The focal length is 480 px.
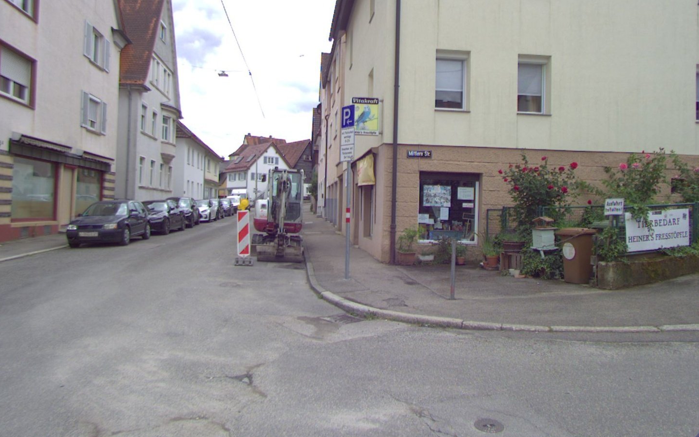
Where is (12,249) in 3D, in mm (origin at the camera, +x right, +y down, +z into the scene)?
(-9769, 871, 13672)

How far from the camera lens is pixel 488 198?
474 inches

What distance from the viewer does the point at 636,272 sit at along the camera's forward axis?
7.62 meters

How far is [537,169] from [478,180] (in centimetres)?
236

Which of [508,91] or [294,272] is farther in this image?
[508,91]

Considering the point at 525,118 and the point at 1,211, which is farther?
the point at 1,211

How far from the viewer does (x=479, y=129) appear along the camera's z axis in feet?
39.1

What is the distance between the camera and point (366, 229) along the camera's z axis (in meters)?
14.7

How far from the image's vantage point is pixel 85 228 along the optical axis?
1421cm

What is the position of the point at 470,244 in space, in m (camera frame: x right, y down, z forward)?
(2.94, 0.60, 11.89)

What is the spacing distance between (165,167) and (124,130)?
22.0ft

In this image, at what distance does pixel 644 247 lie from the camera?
7929 millimetres

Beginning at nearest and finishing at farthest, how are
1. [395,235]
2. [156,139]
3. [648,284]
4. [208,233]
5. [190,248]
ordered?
[648,284]
[395,235]
[190,248]
[208,233]
[156,139]

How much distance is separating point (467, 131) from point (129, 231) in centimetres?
1105

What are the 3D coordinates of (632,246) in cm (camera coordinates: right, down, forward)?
(442, 41, 771)

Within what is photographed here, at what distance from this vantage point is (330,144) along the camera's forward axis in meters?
30.2

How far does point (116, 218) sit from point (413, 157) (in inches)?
376

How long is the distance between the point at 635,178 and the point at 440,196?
13.7ft

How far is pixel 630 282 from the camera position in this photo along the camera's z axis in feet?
24.9

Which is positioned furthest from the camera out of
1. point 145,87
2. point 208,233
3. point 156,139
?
point 156,139

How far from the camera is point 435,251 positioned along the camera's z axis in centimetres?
1179

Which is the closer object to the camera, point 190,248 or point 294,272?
point 294,272

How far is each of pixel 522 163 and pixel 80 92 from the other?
1768 cm
